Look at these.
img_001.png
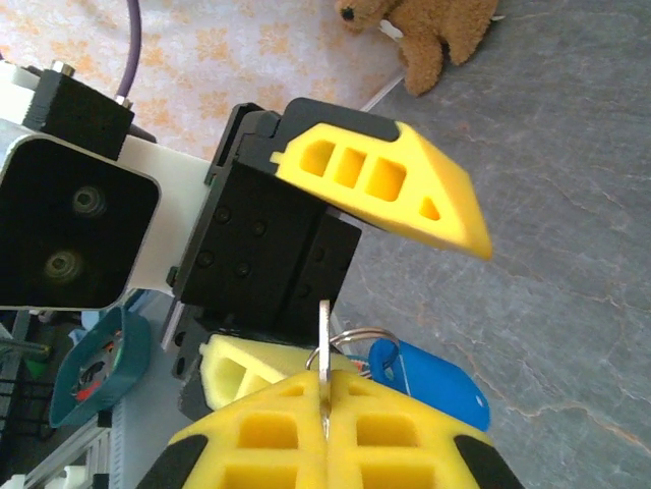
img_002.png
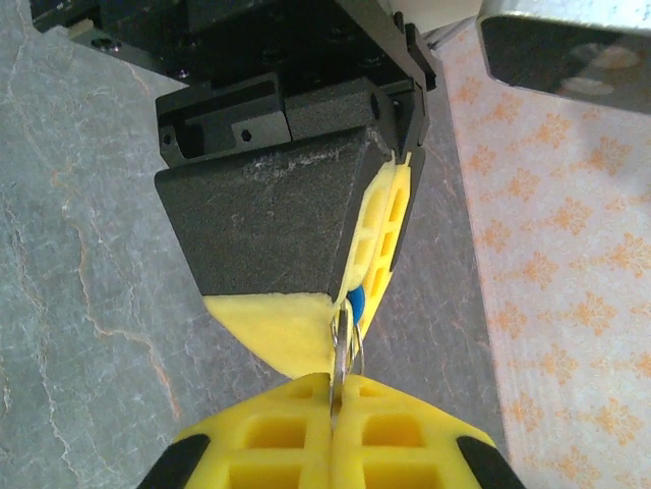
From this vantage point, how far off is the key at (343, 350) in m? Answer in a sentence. The camera sees the key at (343, 350) at a depth of 0.087 m.
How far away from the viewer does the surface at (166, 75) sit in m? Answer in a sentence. From where the picture was taken, the surface at (166, 75) is about 0.096 m away.
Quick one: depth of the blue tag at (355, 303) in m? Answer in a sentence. The range from the camera to the blue tag at (355, 303) is 0.105 m.
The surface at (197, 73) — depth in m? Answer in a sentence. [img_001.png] The surface at (197, 73) has a depth from the camera of 0.611 m.
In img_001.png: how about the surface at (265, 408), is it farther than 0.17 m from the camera no
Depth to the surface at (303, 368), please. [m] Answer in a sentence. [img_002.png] The surface at (303, 368) appears at a camera distance of 0.108 m.
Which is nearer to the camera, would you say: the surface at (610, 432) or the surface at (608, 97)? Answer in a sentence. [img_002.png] Checking the surface at (610, 432) against the surface at (608, 97), the one with less depth is the surface at (608, 97).
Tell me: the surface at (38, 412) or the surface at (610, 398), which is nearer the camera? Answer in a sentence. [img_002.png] Of the surface at (38, 412) and the surface at (610, 398), the lower depth value goes to the surface at (38, 412).
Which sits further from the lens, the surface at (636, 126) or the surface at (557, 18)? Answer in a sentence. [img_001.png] Of the pair the surface at (557, 18) and the surface at (636, 126), the one farther out is the surface at (557, 18).
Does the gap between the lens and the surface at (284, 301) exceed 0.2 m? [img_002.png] no
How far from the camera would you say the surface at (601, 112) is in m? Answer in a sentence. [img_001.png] Along the camera's viewing axis, the surface at (601, 112) is 0.408 m out.
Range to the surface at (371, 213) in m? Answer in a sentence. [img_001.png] From where the picture was taken, the surface at (371, 213) is about 0.109 m away.
